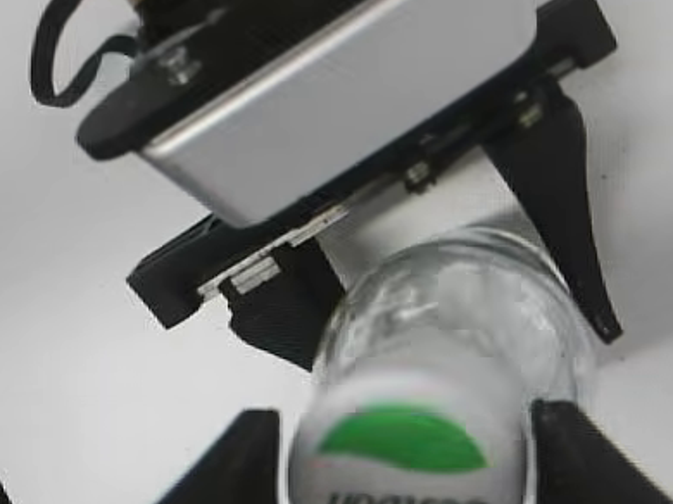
- Tell me the up/down offset of the bottle at (454, 313) relative to the end effector's line of sight in the wrist image.
- 0.007m up.
- In the approach direction, what's the distance between the fingertips and the bottle at (454, 313)?
- About 0.039m.
- How far across, left or right, is the bottle at (454, 313) from the jaws?
- 0.010m to the right.
- From the tips of the fingers, how far is it to the cap at (408, 494)?
- About 0.015m.
